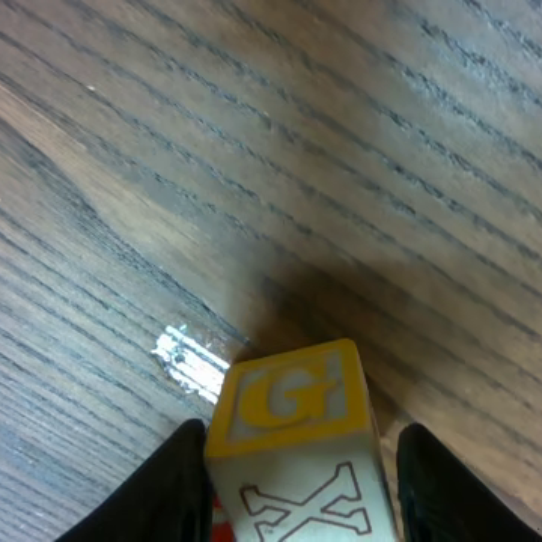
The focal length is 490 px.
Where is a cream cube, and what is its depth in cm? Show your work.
Position in the image: (295, 468)
Opposite edges: (210, 471), (377, 438)
Size in the image = √((377 - 210)² + (471 - 438)²) = 170 px
True size ≈ 2.9 cm
Distance = focal length · true size / size in the image = 490 · 2.9 / 170 = 8.4 cm
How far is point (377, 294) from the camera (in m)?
0.10
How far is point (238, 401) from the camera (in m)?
0.09
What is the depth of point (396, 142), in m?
0.09
